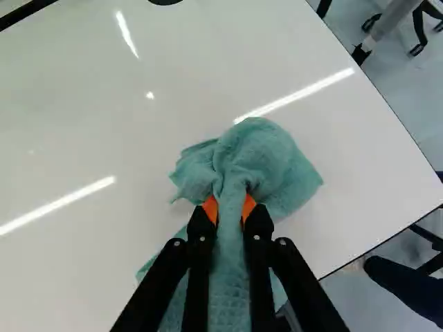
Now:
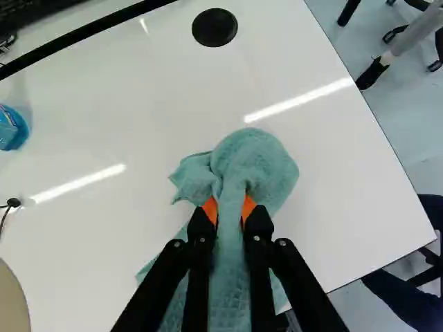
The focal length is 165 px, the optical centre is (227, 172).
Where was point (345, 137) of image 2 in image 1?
[324, 87]
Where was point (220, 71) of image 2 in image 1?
[174, 26]
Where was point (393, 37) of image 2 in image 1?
[372, 24]
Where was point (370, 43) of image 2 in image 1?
[350, 32]
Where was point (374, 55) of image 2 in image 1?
[355, 43]
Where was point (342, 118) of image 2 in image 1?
[319, 66]
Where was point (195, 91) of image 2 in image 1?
[146, 49]
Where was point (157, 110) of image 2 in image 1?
[101, 73]
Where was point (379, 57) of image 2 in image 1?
[360, 44]
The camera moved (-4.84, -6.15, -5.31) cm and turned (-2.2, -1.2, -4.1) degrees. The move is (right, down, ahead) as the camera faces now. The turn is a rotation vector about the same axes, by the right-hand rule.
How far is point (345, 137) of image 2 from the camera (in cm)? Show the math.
Match in image 1: (324, 87)
Lens distortion: small
Without the rotation = (324, 87) rotated by (2.2, 1.2, 4.1) degrees = (337, 85)
Parallax in y = 85 - 137 = -52 px
Pixels from centre = 85 - 172 = -87 px
Depth = (focal length * move down - pixels from centre * move ahead) / parallax = (165 * (-6.15) - (-87) * (-5.31)) / (-52) = (-1014.75 - 461.97) / (-52) = -1476.72 / (-52) = 28.4 cm
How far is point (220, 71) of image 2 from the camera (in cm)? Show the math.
Match in image 1: (174, 26)
Lens distortion: small
Without the rotation = (174, 26) rotated by (2.2, 1.2, 4.1) degrees = (187, 12)
Parallax in y = 12 - 71 = -59 px
Pixels from centre = 12 - 172 = -160 px
Depth = (focal length * move down - pixels from centre * move ahead) / parallax = (165 * (-6.15) - (-160) * (-5.31)) / (-59) = (-1014.75 - 849.6) / (-59) = -1864.35 / (-59) = 31.6 cm
